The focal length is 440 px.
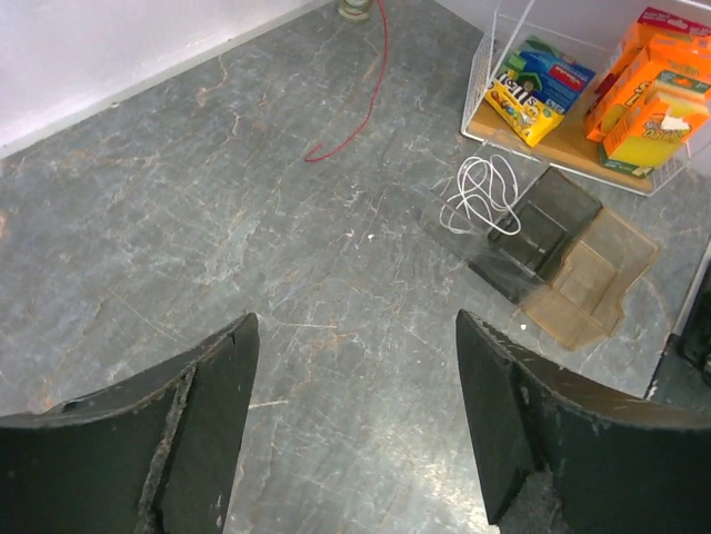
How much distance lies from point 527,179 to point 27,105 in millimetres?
632

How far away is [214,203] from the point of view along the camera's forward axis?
0.497 metres

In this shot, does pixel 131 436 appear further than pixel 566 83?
No

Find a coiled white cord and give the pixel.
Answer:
(483, 195)

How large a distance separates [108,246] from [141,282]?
56 mm

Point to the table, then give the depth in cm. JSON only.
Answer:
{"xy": [347, 136], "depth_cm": 58.9}

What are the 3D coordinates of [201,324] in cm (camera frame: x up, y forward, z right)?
(-5.5, 42.7, -15.8)

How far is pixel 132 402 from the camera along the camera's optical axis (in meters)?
0.077

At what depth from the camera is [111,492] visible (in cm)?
6.2

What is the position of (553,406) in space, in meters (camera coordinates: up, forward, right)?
(-0.024, 0.076, 0.033)

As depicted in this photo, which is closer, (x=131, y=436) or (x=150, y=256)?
(x=131, y=436)

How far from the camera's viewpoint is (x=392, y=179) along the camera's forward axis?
56.7 centimetres

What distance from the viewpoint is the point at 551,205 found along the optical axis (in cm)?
55.7

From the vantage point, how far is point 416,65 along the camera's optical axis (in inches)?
27.39

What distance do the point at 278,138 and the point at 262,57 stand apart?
16.3 centimetres

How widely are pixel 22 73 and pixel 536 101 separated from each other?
0.645 m

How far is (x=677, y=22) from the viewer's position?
58.8 centimetres

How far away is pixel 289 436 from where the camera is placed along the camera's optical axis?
0.393m

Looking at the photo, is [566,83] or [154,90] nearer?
[154,90]
